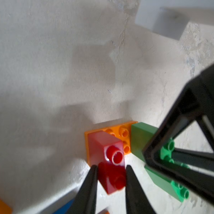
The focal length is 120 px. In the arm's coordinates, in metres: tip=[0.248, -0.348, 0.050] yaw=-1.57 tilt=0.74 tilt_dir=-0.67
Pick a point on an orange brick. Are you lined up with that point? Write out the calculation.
Orange brick: pixel (123, 130)
Going straight down, the gripper lands at: (112, 171)
Gap right in the picture ≈ 0.024 m
Gap up in the picture ≈ 0.026 m
Picture right, in the arm's axes = (cos(yaw), sin(yaw)) = (cos(-1.57), sin(-1.57)) = (0.001, -1.000)
Picture up, in the arm's axes = (-sin(yaw), cos(yaw)) = (1.000, 0.001)
Move = gap right × picture right + gap up × picture up = 0.024 × (0.001, -1.000) + 0.026 × (1.000, 0.001) = (0.026, -0.024) m
Goal = tip + move = (0.248, -0.348) + (0.026, -0.024) = (0.274, -0.372) m
Distance to move = √(0.026² + (-0.024)²) = 0.035 m
Lined up (within 0.02 m)? 0.035 ≥ 0.02, so no
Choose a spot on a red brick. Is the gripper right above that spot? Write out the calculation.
Red brick: pixel (106, 148)
Going straight down, the gripper lands at: (112, 171)
Gap right in the picture ≈ -0.011 m
Gap up in the picture ≈ 0.020 m
Picture right, in the arm's axes = (cos(yaw), sin(yaw)) = (cos(-1.57), sin(-1.57)) = (0.001, -1.000)
Picture up, in the arm's axes = (-sin(yaw), cos(yaw)) = (1.000, 0.001)
Move = gap right × picture right + gap up × picture up = -0.011 × (0.001, -1.000) + 0.020 × (1.000, 0.001) = (0.020, 0.011) m
Goal = tip + move = (0.248, -0.348) + (0.020, 0.011) = (0.268, -0.337) m
Distance to move = √(0.020² + 0.011²) = 0.023 m
Lined up (within 0.02 m)? 0.023 ≥ 0.02, so no
